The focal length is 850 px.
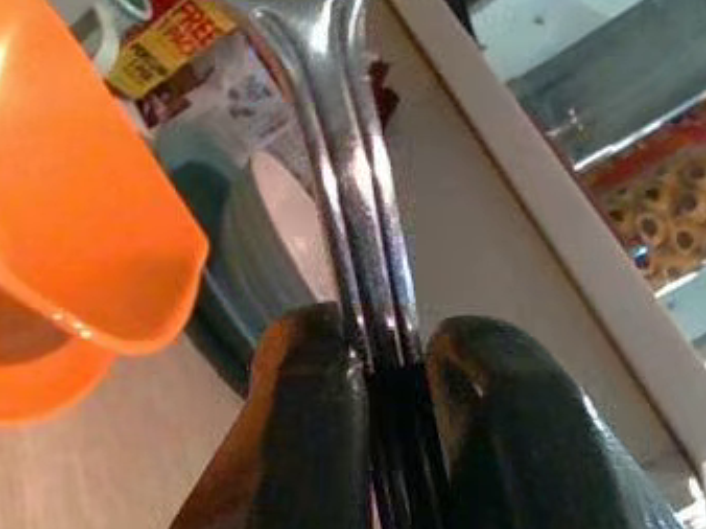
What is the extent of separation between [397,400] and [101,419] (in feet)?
0.849

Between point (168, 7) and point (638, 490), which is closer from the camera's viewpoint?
point (638, 490)

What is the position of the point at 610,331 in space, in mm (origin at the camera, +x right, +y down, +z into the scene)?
(166, 44, 555)

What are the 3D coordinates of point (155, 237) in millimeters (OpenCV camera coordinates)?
(-82, -11, 346)

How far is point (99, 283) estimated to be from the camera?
12.58 inches

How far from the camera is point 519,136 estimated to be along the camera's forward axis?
62.9cm

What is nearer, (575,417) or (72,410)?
(575,417)

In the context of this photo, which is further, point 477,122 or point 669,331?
point 477,122

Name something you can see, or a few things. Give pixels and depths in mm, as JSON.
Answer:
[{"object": "handle", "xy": [347, 166], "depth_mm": 101}]

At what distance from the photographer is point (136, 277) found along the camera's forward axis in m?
0.328

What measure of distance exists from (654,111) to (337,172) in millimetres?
780

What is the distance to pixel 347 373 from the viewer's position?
0.281 ft

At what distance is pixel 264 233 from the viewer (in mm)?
473

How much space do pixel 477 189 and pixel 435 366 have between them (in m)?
0.574

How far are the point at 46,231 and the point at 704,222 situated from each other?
56.3 cm

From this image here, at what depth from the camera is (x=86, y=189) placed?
341mm

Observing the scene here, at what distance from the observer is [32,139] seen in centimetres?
33.2

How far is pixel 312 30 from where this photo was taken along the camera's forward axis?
0.345 ft
